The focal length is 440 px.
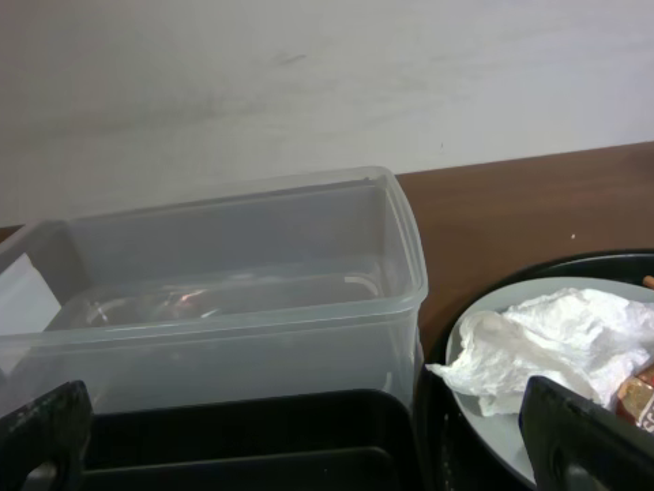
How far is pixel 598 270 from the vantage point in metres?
0.363

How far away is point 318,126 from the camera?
582 mm

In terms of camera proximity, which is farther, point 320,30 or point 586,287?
point 320,30

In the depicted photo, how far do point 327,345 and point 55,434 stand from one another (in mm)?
162

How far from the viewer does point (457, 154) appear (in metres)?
0.607

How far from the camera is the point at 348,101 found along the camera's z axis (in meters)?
0.568

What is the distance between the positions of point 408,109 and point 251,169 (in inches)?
8.79

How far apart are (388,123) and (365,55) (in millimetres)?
90

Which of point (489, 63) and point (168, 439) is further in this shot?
point (489, 63)

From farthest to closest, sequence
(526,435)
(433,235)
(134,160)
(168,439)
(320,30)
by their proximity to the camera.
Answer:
(134,160)
(320,30)
(433,235)
(168,439)
(526,435)

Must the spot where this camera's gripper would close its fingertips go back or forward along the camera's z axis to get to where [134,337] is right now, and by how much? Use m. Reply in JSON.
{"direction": "forward", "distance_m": 0.131}

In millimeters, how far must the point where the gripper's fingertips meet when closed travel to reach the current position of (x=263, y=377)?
161

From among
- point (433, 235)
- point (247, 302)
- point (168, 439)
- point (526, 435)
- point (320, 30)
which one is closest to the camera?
point (526, 435)

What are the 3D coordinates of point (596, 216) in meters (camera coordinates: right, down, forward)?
(0.277, -0.030, 0.463)

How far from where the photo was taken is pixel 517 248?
430mm

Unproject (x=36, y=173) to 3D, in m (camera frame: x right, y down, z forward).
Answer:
(-0.409, -0.101, 0.602)

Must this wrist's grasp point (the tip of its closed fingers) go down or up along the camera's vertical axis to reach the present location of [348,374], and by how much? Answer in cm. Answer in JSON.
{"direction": "down", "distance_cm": 3.7}

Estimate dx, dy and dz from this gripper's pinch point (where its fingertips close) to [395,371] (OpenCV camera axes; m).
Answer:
(0.043, 0.036, 0.152)

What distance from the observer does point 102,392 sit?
25.7 cm

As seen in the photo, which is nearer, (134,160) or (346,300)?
(346,300)

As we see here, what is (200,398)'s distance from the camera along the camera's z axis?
259 millimetres

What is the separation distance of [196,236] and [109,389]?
0.175 m

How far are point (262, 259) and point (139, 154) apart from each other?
11.75 inches

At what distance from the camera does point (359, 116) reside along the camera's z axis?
0.577 meters

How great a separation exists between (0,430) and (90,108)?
59.2 cm

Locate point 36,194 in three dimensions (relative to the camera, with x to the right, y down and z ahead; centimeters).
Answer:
(-41.9, -7.4, 61.7)

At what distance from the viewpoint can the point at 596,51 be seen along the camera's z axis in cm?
54.6
